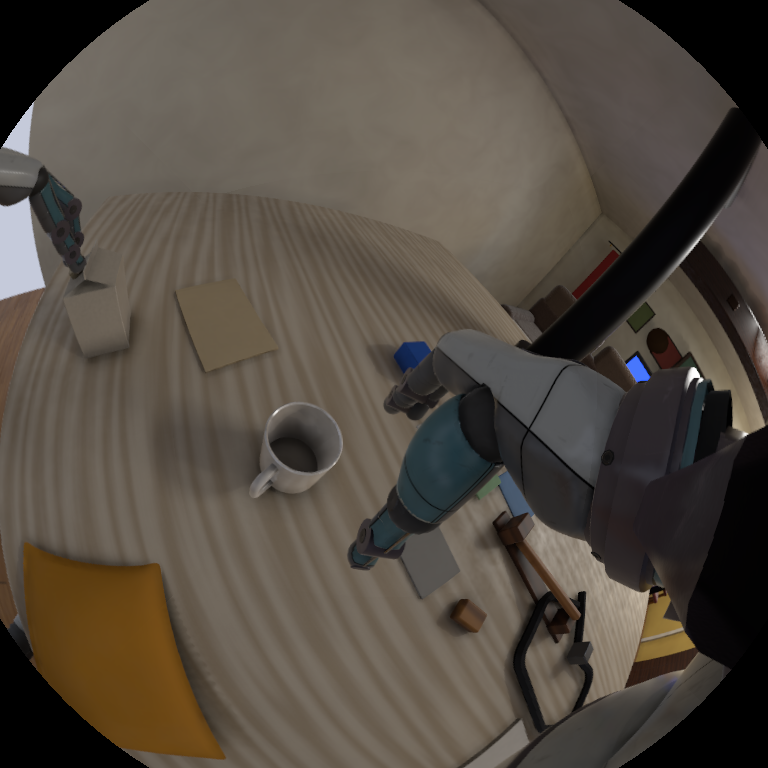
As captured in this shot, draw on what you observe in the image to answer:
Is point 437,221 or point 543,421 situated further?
point 437,221

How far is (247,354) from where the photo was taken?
1.352 ft

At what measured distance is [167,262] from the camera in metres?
0.430

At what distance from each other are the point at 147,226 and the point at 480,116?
89.11 inches

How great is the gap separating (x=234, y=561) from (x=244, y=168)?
70.98 inches

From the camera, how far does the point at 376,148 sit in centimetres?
132.5

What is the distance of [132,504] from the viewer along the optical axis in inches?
8.01

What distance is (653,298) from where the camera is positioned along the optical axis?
8.569 feet

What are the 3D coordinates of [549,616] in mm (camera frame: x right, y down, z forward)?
(353, 496, 347)

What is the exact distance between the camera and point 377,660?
224mm

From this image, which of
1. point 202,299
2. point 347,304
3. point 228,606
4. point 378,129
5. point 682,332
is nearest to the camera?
point 228,606

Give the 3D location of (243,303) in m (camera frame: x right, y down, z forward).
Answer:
(-0.277, -0.159, 0.470)

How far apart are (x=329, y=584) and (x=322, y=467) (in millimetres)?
159

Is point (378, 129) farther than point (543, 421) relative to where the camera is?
Yes

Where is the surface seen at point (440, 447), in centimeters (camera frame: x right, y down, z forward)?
(2.1, 2.3, 9.7)

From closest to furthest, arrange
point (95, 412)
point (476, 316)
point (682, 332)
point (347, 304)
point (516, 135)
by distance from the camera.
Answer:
1. point (95, 412)
2. point (347, 304)
3. point (476, 316)
4. point (516, 135)
5. point (682, 332)

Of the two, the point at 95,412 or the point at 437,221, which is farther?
the point at 437,221

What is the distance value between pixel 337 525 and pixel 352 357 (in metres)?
0.319

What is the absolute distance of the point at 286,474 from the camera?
0.866ft

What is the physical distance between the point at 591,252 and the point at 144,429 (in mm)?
5426

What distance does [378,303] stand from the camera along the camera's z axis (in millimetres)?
705

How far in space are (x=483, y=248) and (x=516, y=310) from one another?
1.052 m

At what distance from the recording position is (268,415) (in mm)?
377
